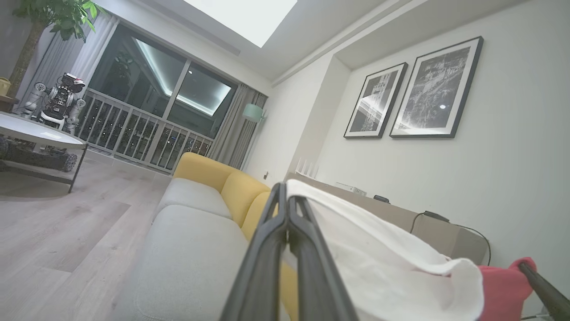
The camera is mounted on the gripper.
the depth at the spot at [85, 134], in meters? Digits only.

2.748

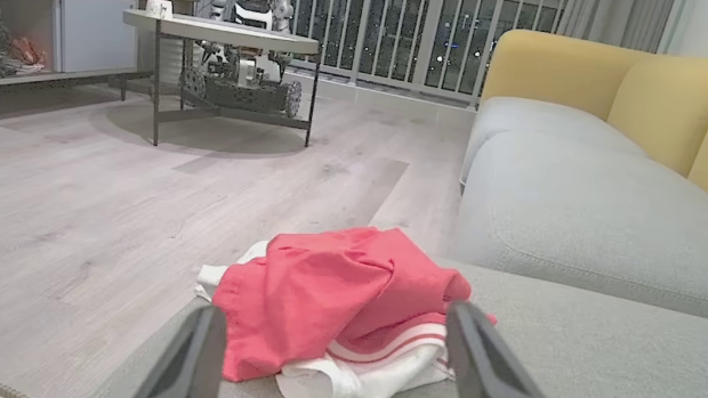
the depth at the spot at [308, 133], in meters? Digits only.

2.417

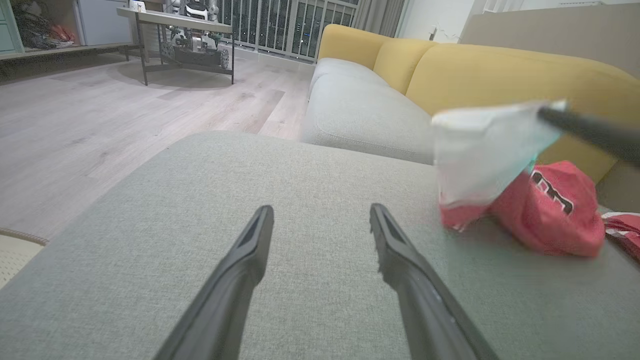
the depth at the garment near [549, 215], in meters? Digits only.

0.297

